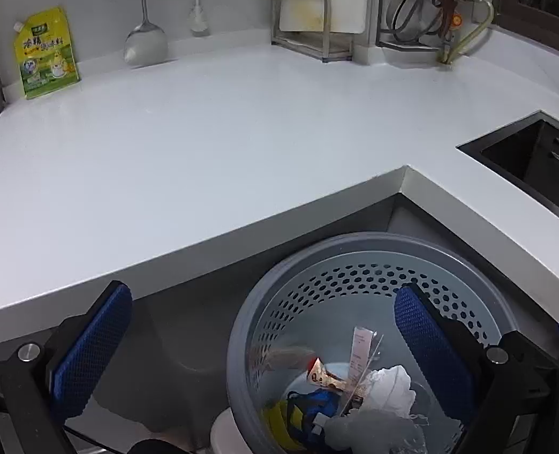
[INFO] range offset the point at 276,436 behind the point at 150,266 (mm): 107
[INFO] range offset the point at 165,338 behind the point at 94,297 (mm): 92
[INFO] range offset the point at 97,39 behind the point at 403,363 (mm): 142
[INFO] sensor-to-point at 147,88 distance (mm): 490
